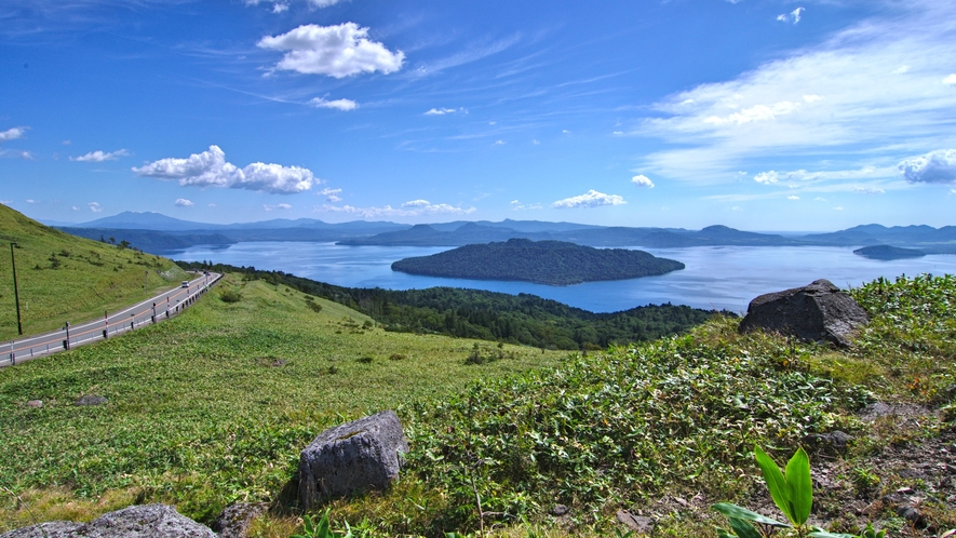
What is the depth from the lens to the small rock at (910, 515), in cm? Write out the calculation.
Edge pixels: (898, 507), (926, 526)
Real size across the view ≈ 24.4 cm
Size in the image = √((926 - 898)² + (526 - 507)²) = 34 px
Focal length ≈ 470 px
Distance from the camera = focal length × real size / size in the image = 470 × 24.4 / 34 = 337.3 cm
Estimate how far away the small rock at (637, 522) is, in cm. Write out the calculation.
Edge pixels: (616, 516), (653, 527)
Real size across the view ≈ 32.8 cm
Size in the image = √((653 - 616)² + (527 - 516)²) = 39 px
Distance from the camera = focal length × real size / size in the image = 470 × 32.8 / 39 = 395.3 cm
